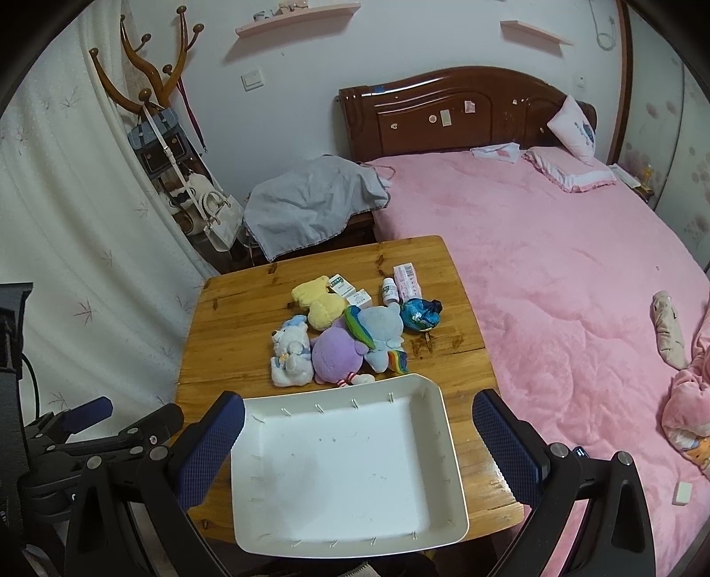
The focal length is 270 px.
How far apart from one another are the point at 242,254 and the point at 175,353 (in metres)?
0.76

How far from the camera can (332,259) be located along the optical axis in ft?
2.15

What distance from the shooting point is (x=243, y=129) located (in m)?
0.96

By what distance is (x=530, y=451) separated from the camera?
0.07m

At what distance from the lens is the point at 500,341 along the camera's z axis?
1.935 ft

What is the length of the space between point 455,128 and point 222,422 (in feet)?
4.80

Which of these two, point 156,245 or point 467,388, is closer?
point 467,388

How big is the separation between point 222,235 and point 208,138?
0.52 m

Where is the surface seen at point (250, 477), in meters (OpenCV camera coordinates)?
(-0.171, 0.260, 0.352)

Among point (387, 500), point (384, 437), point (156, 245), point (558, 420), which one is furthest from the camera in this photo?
point (156, 245)

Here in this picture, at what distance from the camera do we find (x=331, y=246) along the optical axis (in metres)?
1.10

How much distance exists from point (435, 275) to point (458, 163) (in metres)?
0.84

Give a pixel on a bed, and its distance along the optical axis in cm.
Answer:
[554, 275], 67.3 cm

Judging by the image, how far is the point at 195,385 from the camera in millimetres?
508

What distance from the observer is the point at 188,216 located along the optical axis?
892 mm

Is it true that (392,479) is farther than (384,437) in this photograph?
No

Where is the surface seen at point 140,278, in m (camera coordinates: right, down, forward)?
(-0.574, -0.091, 0.545)

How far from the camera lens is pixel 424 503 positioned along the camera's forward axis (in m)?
0.33
